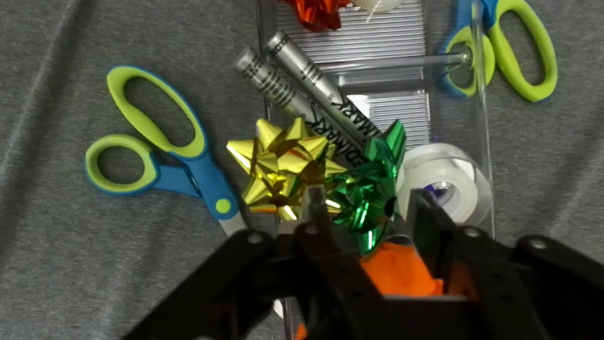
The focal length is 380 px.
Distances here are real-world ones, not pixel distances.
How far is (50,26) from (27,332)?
0.209 meters

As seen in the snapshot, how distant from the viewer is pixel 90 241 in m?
0.261

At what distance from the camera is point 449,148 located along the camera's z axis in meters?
0.218

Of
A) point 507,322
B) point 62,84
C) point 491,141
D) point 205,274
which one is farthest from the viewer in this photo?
point 491,141

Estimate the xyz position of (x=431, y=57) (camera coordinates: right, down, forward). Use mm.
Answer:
(82, -71, 237)

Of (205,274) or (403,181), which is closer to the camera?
(205,274)

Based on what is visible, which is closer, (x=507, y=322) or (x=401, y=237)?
(x=507, y=322)

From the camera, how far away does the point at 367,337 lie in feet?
0.235

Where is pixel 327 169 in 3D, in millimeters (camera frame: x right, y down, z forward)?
(13, 0, 189)

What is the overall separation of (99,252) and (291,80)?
0.593ft

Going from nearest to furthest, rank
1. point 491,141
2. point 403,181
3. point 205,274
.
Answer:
point 205,274, point 403,181, point 491,141

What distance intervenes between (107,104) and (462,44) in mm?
247

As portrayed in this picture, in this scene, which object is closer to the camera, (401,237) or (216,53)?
(401,237)

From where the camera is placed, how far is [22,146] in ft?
0.833

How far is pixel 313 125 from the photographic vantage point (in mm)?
207

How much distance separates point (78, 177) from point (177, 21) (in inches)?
4.98

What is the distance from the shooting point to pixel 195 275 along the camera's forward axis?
100mm

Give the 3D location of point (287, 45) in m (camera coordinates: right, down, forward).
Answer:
(-0.008, -0.065, 0.197)

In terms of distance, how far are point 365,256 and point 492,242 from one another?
7.7cm

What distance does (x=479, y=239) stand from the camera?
4.79 inches

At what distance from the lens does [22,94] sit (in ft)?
0.832

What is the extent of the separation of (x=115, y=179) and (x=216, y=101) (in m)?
0.089

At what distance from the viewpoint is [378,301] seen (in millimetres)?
85
